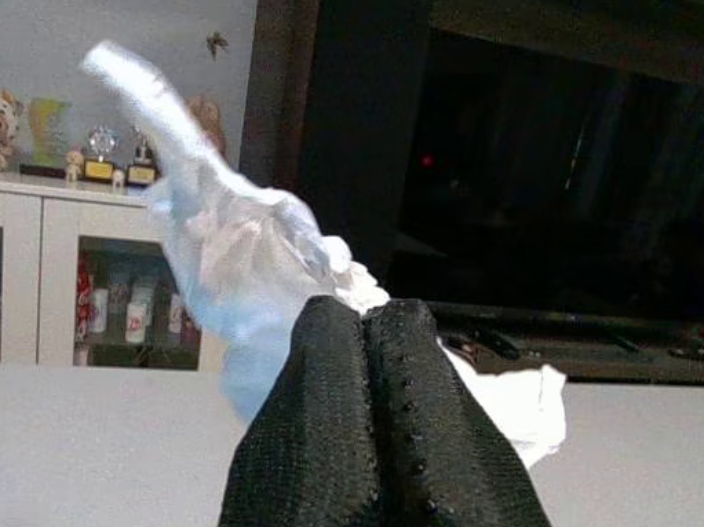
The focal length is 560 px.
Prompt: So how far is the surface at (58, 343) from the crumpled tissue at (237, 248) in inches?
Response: about 40.2 inches

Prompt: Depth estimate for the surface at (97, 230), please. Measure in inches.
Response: about 37.8 inches

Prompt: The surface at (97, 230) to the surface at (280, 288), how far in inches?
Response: about 37.1 inches

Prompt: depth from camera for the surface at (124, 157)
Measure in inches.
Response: about 45.1 inches

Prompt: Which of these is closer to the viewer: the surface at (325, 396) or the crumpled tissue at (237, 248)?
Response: the surface at (325, 396)

